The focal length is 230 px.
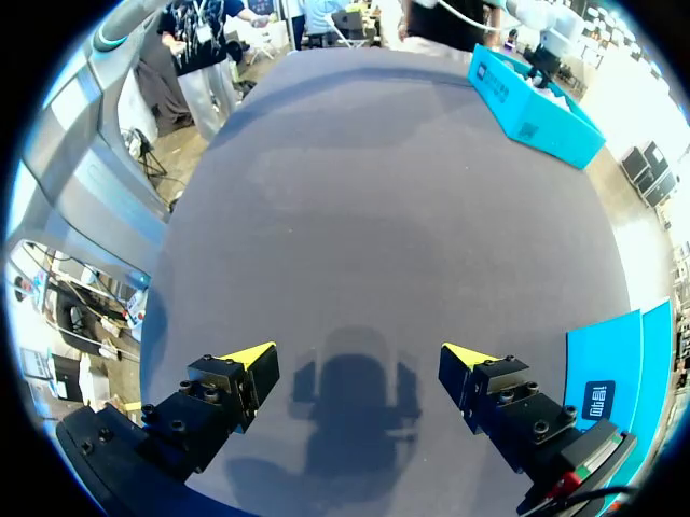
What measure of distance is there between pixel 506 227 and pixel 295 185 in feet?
1.021

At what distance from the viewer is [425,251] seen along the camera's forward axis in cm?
26.5

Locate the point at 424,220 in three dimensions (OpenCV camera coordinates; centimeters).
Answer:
(8.3, -5.7, 28.0)

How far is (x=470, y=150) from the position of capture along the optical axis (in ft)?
1.108

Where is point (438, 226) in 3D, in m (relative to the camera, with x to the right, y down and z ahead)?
(0.100, -0.049, 0.277)

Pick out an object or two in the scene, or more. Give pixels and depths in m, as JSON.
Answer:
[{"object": "bench", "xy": [377, 206], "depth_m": 0.287}]

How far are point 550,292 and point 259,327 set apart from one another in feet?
1.289

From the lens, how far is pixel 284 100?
40.2 centimetres

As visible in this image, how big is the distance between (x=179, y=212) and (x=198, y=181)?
0.068 m

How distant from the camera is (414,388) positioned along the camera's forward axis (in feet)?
0.685

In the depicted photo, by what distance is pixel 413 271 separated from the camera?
0.837 feet

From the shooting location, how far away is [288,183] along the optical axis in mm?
303

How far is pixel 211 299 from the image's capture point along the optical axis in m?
0.240

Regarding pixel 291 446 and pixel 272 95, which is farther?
pixel 272 95

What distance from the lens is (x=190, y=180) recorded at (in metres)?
0.316

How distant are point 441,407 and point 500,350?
0.098 m

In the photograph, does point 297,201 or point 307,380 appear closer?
point 307,380

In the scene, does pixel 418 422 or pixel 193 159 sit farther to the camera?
pixel 193 159
